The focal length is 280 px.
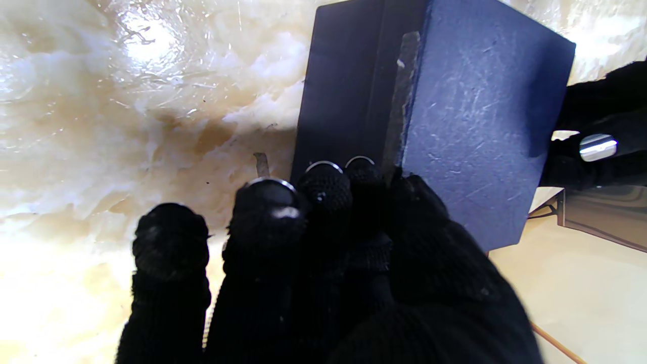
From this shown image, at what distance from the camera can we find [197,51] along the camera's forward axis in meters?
0.143

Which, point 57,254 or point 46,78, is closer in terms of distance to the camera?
point 46,78

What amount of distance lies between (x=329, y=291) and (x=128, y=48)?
13.9 cm

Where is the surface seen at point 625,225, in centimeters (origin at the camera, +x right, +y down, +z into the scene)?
(57.4, 8.2, 49.2)

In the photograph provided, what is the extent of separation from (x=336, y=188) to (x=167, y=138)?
0.111m

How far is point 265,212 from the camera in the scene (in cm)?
7.0

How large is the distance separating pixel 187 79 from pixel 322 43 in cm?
7.9

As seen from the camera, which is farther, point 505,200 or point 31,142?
point 505,200

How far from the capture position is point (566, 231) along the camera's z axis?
1.640ft

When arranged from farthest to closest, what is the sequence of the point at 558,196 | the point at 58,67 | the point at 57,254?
the point at 558,196 > the point at 57,254 > the point at 58,67

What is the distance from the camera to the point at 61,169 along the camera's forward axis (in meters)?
0.132

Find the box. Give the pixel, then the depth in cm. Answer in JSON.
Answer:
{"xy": [480, 116], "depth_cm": 13.0}

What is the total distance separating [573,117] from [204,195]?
9.98 inches

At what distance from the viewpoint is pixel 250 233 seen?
7.1 centimetres

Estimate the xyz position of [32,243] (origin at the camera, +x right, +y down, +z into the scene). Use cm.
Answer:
(-14.1, 3.2, 13.8)

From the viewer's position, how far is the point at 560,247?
471 mm

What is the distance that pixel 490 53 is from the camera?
12.2 cm

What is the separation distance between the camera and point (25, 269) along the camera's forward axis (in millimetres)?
140
